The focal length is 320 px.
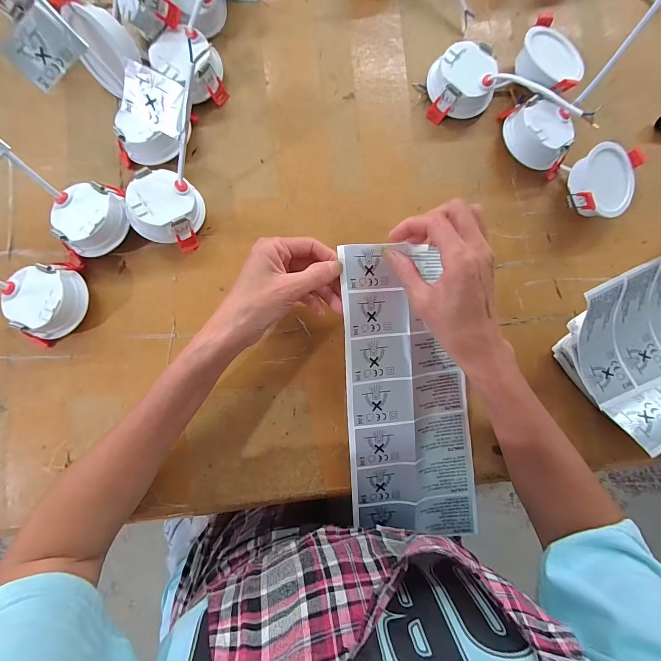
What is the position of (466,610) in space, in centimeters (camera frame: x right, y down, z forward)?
(8.8, 18.2, 20.9)

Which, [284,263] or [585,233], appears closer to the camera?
[284,263]

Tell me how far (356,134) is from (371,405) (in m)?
0.288

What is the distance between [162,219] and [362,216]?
0.199m

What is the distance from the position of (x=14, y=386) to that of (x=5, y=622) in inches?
8.55

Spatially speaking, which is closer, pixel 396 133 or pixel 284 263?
pixel 284 263

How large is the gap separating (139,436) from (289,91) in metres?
0.371

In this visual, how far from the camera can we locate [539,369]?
341 millimetres

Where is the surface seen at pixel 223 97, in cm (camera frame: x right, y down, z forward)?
(-11.5, -25.0, 34.6)

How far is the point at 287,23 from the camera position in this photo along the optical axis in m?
0.356

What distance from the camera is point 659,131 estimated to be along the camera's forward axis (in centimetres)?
36.1

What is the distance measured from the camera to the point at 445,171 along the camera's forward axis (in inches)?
13.92

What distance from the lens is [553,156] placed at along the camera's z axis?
1.090 ft

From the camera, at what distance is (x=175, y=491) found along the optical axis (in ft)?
1.040

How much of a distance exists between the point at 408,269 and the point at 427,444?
0.175 m

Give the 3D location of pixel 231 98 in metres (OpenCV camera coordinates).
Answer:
(-0.107, -0.252, 0.349)

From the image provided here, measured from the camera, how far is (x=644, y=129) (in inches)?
14.38

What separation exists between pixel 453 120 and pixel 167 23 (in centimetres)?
30.8

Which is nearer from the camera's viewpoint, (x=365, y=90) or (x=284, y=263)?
(x=284, y=263)

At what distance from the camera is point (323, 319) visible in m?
0.334

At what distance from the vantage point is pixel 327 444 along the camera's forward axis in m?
0.325

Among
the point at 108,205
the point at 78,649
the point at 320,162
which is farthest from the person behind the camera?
the point at 320,162

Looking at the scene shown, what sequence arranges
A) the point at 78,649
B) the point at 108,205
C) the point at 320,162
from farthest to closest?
the point at 320,162, the point at 108,205, the point at 78,649
